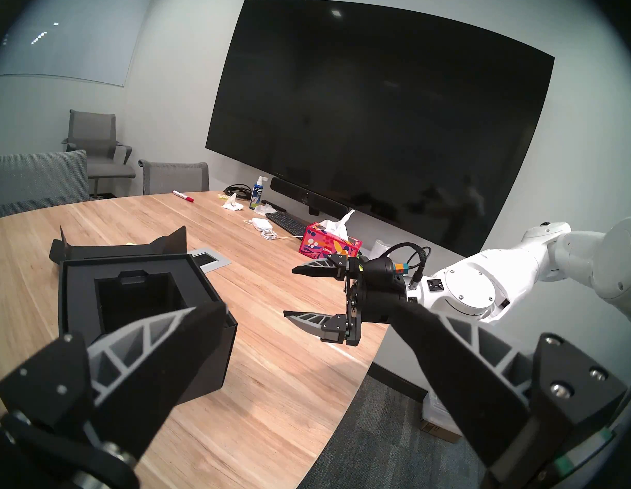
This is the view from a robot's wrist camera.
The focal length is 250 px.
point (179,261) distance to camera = 0.465 m
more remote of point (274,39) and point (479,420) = Point (274,39)
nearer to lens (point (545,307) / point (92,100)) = Point (545,307)
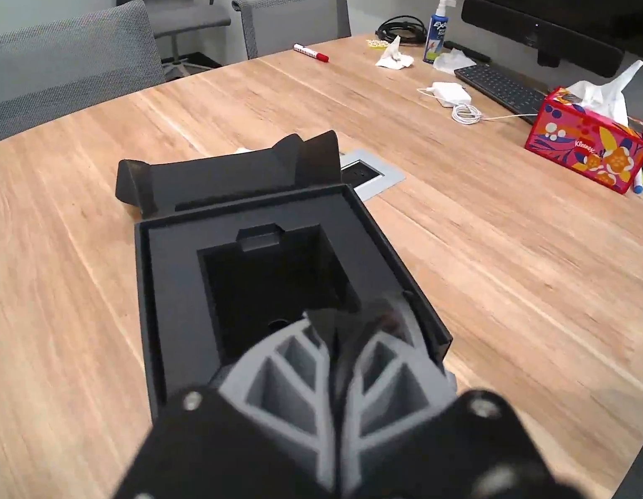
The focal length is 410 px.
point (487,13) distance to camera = 1.020 m
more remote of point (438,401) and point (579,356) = Point (579,356)
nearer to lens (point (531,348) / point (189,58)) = Point (531,348)
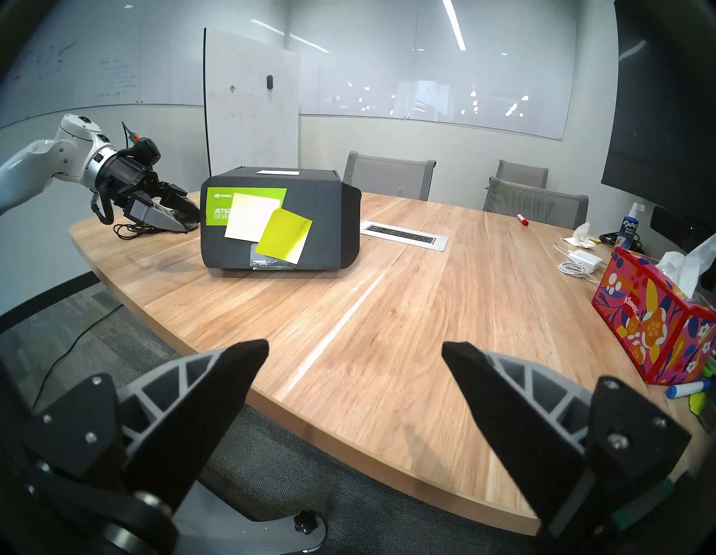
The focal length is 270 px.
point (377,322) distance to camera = 0.372 m
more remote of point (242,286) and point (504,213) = Point (504,213)
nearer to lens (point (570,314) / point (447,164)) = Point (570,314)
